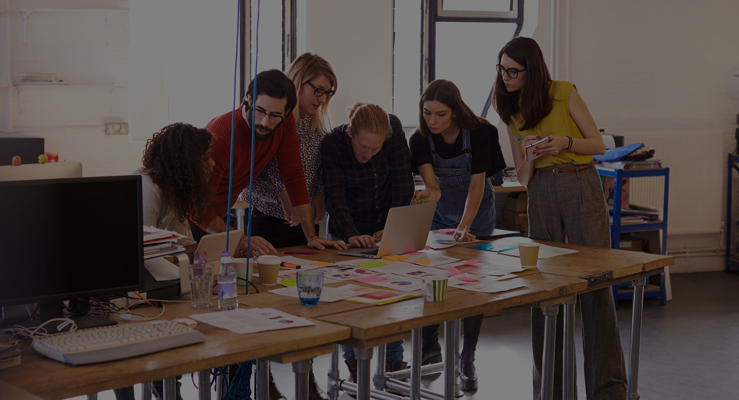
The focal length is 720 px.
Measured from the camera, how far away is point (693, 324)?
4.36 meters

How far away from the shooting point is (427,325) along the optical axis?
1.75 metres

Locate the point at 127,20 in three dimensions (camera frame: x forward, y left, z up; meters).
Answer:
(4.64, 1.57, 1.17)

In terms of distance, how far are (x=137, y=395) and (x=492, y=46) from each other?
385 centimetres

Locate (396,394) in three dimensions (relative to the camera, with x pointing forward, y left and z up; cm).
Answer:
(312, -12, -85)

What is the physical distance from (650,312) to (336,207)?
9.03 ft

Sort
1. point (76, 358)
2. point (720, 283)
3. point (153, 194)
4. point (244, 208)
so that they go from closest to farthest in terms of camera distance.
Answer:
1. point (76, 358)
2. point (153, 194)
3. point (244, 208)
4. point (720, 283)

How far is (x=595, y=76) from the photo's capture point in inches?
216

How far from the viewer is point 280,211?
9.92 feet

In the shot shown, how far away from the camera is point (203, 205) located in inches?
93.1

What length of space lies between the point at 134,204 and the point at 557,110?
1.73 metres

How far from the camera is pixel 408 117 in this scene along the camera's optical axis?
5586 millimetres

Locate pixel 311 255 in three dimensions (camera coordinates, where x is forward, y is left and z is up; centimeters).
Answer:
(262, 21, -20)

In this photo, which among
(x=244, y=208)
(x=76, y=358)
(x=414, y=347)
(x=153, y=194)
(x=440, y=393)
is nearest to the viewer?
(x=76, y=358)

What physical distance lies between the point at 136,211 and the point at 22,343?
0.38 m

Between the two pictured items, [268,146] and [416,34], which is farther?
[416,34]

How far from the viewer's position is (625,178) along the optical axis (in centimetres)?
484

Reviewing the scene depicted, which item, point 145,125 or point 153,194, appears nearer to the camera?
point 153,194

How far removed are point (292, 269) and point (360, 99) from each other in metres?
2.96

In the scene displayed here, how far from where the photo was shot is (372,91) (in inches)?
203

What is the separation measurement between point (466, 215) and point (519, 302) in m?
1.05

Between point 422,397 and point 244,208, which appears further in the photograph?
point 244,208

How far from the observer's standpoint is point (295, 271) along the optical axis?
2.30 m
